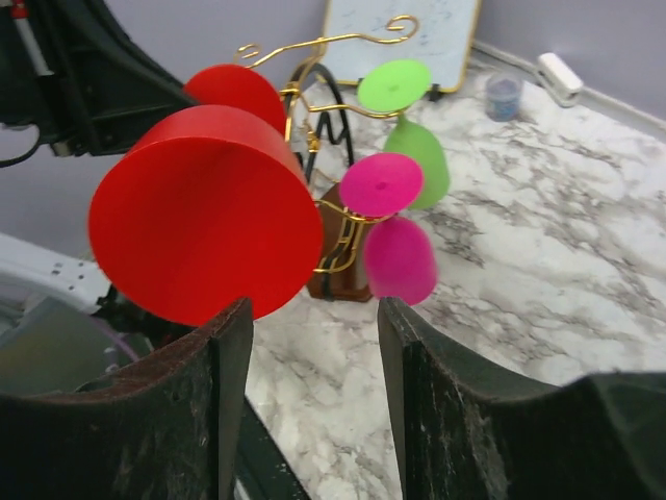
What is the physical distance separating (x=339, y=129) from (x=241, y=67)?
1.788ft

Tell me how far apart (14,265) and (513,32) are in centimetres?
85.4

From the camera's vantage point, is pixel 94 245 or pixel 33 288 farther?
pixel 33 288

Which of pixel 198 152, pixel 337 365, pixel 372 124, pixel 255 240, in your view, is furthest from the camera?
pixel 372 124

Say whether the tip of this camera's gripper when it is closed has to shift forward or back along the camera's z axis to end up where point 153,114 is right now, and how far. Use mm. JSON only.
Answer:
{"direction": "forward", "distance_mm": 110}

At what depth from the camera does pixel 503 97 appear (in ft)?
2.161

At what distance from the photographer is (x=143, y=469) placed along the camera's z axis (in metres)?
0.062

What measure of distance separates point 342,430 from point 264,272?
0.428 m

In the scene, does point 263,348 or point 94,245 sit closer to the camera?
point 94,245

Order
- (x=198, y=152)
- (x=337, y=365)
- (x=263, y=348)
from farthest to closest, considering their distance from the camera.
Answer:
1. (x=263, y=348)
2. (x=337, y=365)
3. (x=198, y=152)

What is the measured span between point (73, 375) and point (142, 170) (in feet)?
2.384

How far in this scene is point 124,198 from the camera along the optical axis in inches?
5.53

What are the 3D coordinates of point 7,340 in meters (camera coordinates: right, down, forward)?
(-0.640, 0.172, 0.791)

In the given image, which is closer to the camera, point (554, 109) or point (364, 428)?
point (364, 428)

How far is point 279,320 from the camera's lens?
0.636 m

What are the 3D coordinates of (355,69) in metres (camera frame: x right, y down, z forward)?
(0.040, -0.359, 0.803)

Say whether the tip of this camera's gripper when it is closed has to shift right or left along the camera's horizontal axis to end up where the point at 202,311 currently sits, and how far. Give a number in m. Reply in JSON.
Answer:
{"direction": "left", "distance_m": 0.050}

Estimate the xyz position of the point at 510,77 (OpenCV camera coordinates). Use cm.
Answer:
(29.1, -28.9, 67.5)

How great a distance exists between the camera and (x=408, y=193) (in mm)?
350

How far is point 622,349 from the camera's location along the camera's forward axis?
0.484 meters

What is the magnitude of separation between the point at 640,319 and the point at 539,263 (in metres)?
0.131

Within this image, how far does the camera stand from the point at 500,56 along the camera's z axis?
772 millimetres

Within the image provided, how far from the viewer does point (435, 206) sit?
0.652 meters

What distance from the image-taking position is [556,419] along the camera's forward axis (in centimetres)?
4.1

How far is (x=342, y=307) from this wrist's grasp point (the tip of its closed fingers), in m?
0.472

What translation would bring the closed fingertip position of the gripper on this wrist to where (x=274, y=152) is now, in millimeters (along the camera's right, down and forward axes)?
(-16, -55, 4)

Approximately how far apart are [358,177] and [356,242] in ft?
0.825
